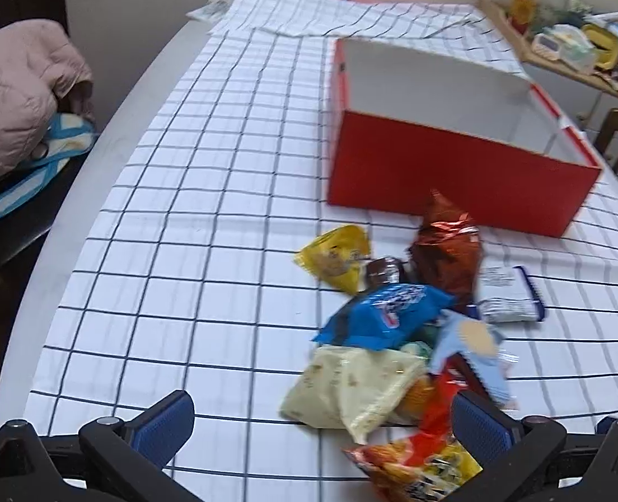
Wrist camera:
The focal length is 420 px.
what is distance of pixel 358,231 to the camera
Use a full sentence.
Measured from the camera, pixel 358,231 is 0.328 m away.
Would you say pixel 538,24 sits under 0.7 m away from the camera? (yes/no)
no
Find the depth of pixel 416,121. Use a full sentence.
The z-distance from the camera to pixel 416,121 is 0.555 m.
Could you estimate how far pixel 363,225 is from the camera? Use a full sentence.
From the lens, pixel 363,225 is about 0.388 m away.
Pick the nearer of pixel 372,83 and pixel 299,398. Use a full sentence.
Measured from the camera, the closer of pixel 372,83 and pixel 299,398 is pixel 299,398.
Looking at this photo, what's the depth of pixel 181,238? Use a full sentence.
By my estimate, pixel 181,238 is 0.363 m from the camera.
